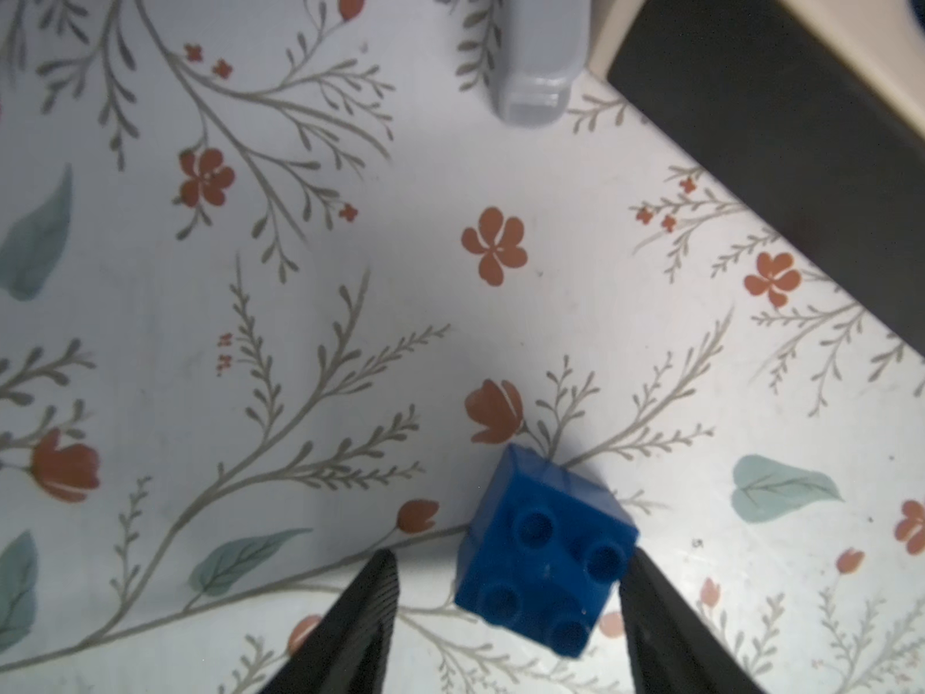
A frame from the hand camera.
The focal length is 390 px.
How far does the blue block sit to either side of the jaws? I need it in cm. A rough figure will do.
1cm to the right
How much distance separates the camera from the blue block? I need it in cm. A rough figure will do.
8cm
